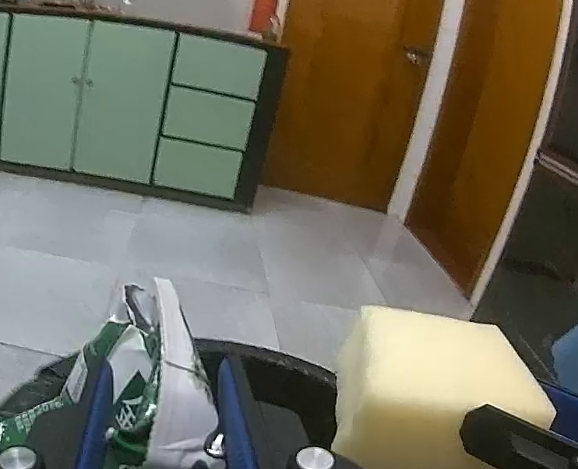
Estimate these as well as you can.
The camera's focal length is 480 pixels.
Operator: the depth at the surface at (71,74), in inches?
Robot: Around 70.8 in
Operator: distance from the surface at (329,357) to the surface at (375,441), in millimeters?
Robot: Around 1246 mm
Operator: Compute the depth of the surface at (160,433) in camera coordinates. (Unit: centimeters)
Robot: Around 9.4 cm
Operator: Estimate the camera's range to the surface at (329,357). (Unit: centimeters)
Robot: Around 135.5 cm
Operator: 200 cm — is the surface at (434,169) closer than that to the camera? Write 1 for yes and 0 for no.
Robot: 0
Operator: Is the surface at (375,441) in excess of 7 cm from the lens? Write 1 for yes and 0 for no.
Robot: 1
